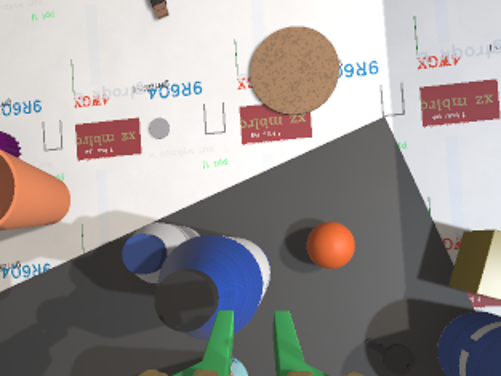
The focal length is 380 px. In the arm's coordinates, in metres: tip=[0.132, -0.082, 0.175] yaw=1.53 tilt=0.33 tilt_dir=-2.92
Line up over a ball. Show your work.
Ball: pixel (330, 245)
Spot straight below the gripper: (274, 274)
Gap right in the image ≈ 0.048 m
Gap up in the image ≈ 0.029 m
Image right, in the arm's axes = (cos(yaw), sin(yaw)) = (cos(1.53), sin(1.53)) = (0.041, 0.999)
Image up, in the arm's axes = (-sin(yaw), cos(yaw)) = (-0.999, 0.041)
Move = gap right × image right + gap up × image up = 0.048 × (0.041, 0.999) + 0.029 × (-0.999, 0.041) = (-0.027, 0.049) m
New position = tip + move = (0.132, -0.082) + (-0.027, 0.049) = (0.105, -0.033) m
Distance to move = √((-0.027)² + 0.049²) = 0.056 m
Lined up to begin with (within 0.02 m)? 0.056 ≥ 0.02, so no
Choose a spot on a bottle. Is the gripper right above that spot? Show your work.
Bottle: pixel (199, 295)
Spot straight below the gripper: (274, 274)
Gap right in the image ≈ -0.030 m
Gap up in the image ≈ 0.005 m (as if seen from straight overhead; perspective puts the point's pixel below the landing spot)
Image right, in the arm's axes = (cos(yaw), sin(yaw)) = (cos(1.53), sin(1.53)) = (0.041, 0.999)
Image up, in the arm's axes = (-sin(yaw), cos(yaw)) = (-0.999, 0.041)
Move = gap right × image right + gap up × image up = -0.030 × (0.041, 0.999) + 0.005 × (-0.999, 0.041) = (-0.006, -0.030) m
New position = tip + move = (0.132, -0.082) + (-0.006, -0.030) = (0.126, -0.112) m
Distance to move = √((-0.006)² + (-0.030)²) = 0.031 m
Lined up (within 0.02 m)? 0.031 ≥ 0.02, so no
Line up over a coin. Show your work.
Coin: pixel (159, 128)
Spot straight below the gripper: (274, 274)
Gap right in the image ≈ -0.118 m
Gap up in the image ≈ 0.144 m
Image right, in the arm's axes = (cos(yaw), sin(yaw)) = (cos(1.53), sin(1.53)) = (0.041, 0.999)
Image up, in the arm's axes = (-sin(yaw), cos(yaw)) = (-0.999, 0.041)
Move = gap right × image right + gap up × image up = -0.118 × (0.041, 0.999) + 0.144 × (-0.999, 0.041) = (-0.149, -0.112) m
New position = tip + move = (0.132, -0.082) + (-0.149, -0.112) = (-0.017, -0.194) m
Distance to move = √((-0.149)² + (-0.112)²) = 0.186 m
Lined up to begin with (within 0.02 m)? 0.186 ≥ 0.02, so no
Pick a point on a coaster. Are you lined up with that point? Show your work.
Coaster: pixel (295, 71)
Spot straight below the gripper: (274, 274)
Gap right in the image ≈ 0.018 m
Gap up in the image ≈ 0.197 m
Image right, in the arm's axes = (cos(yaw), sin(yaw)) = (cos(1.53), sin(1.53)) = (0.041, 0.999)
Image up, in the arm's axes = (-sin(yaw), cos(yaw)) = (-0.999, 0.041)
Move = gap right × image right + gap up × image up = 0.018 × (0.041, 0.999) + 0.197 × (-0.999, 0.041) = (-0.196, 0.026) m
New position = tip + move = (0.132, -0.082) + (-0.196, 0.026) = (-0.064, -0.056) m
Distance to move = √((-0.196)² + 0.026²) = 0.198 m
Lined up (within 0.02 m)? 0.198 ≥ 0.02, so no
